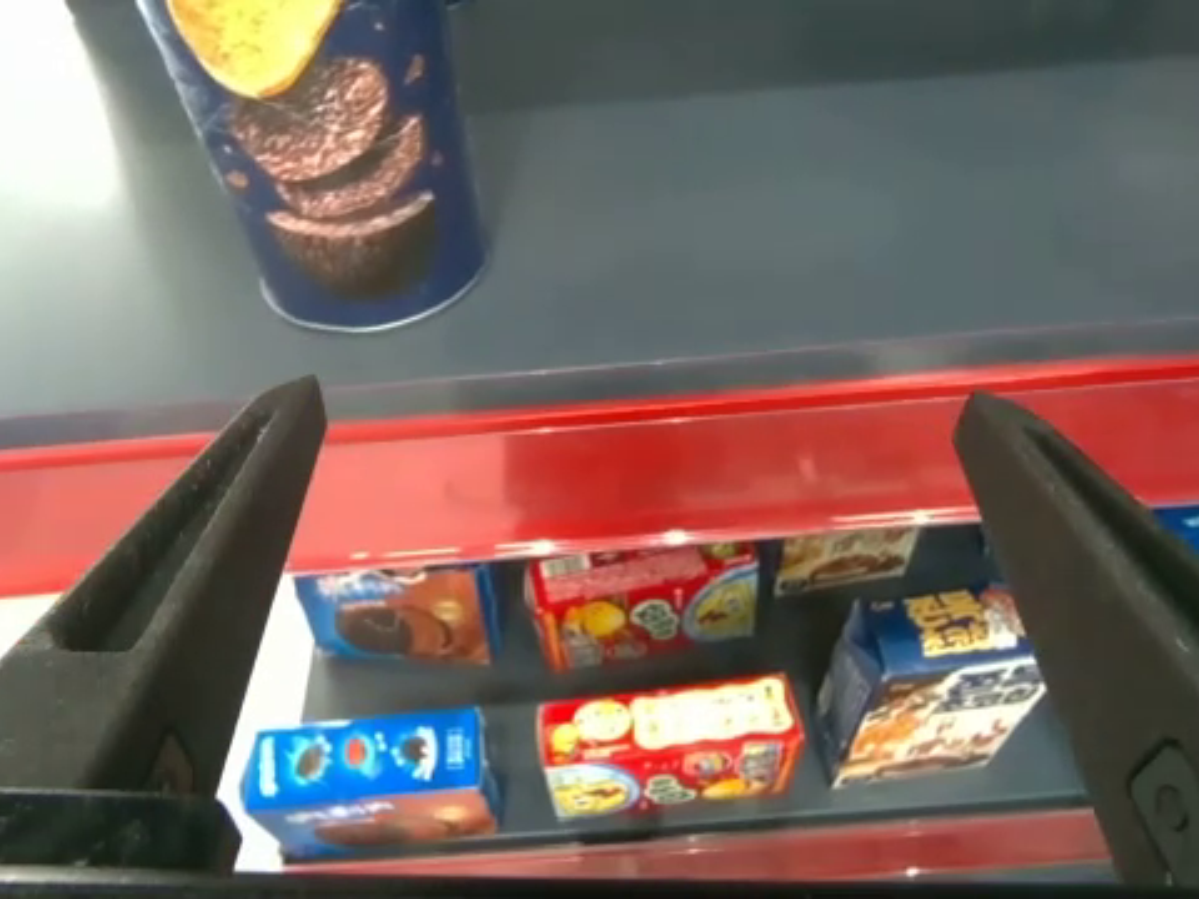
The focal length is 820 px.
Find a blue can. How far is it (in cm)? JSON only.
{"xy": [310, 76], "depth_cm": 16.9}
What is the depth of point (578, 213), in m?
0.248
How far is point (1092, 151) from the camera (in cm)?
25.3
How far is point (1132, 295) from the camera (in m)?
0.209
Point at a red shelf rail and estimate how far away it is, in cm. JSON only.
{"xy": [755, 463], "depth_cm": 20.5}
